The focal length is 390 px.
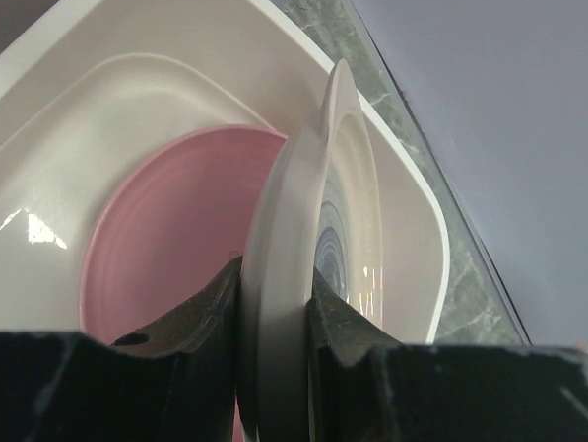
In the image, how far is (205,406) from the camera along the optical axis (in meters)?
0.076

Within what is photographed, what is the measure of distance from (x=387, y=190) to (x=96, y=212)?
19.0 centimetres

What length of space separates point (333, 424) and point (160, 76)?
0.220m

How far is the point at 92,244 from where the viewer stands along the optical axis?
18.9cm

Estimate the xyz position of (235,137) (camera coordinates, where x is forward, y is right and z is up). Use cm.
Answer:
(24.2, -3.6, 5.2)

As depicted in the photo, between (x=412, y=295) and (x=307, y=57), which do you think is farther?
(x=412, y=295)

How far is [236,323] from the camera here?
11.3cm

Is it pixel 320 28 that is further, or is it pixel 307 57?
pixel 320 28

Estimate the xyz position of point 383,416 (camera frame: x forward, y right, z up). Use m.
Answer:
(0.033, 0.008, -0.017)

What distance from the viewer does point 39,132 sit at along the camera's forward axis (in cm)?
17.9

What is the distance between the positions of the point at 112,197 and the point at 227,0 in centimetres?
11.1

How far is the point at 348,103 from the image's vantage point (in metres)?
0.163

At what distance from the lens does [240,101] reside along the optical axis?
251 millimetres

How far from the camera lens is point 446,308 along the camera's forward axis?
1.392ft

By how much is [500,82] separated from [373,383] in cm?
38.3

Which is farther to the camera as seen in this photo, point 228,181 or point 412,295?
point 412,295

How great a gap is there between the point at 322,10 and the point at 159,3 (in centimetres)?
18.9

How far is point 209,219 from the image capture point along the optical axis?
0.244 metres

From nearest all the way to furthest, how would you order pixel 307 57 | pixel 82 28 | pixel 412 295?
pixel 82 28 < pixel 307 57 < pixel 412 295

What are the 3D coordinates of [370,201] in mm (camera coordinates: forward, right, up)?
(242, 48, 12)

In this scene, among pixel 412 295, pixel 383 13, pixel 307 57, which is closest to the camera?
pixel 307 57

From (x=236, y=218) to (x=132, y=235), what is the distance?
72 mm

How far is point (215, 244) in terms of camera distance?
0.809 feet
